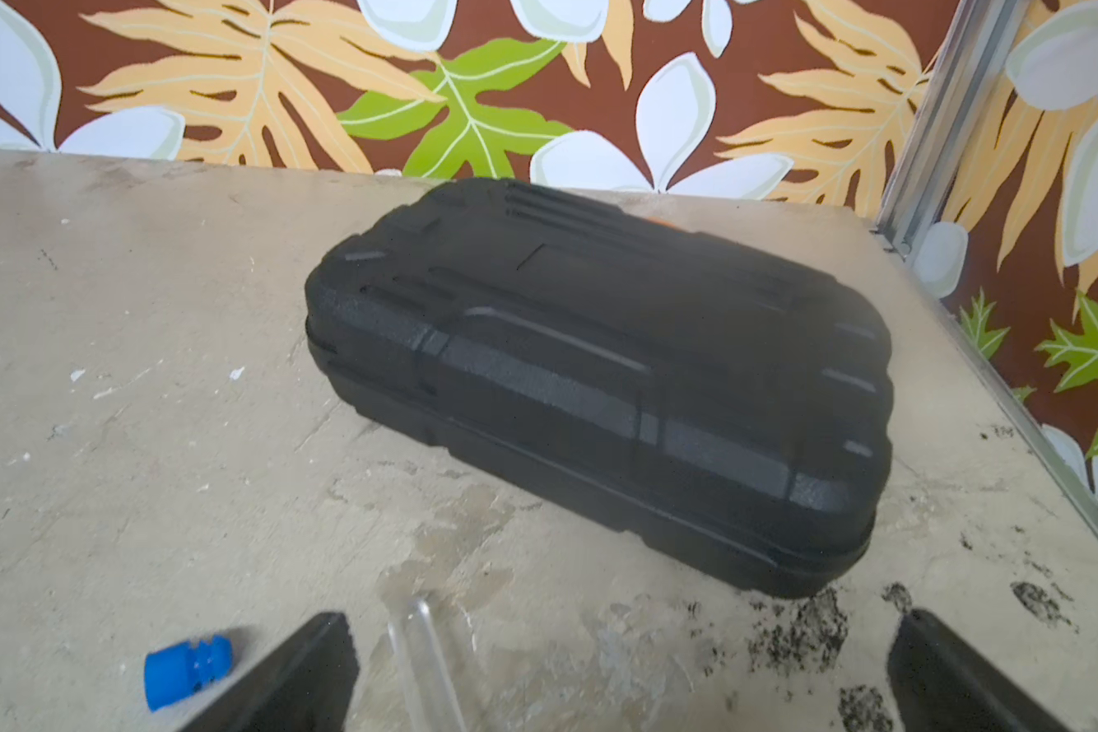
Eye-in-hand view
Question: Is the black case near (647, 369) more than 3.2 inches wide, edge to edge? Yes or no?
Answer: Yes.

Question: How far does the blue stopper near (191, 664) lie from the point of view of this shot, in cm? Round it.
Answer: 17 centimeters.

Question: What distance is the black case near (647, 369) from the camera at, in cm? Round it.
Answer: 20 centimeters.

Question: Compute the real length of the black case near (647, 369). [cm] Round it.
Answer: 24 centimeters.

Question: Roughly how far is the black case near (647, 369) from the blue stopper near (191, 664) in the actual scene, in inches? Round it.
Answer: 7 inches.

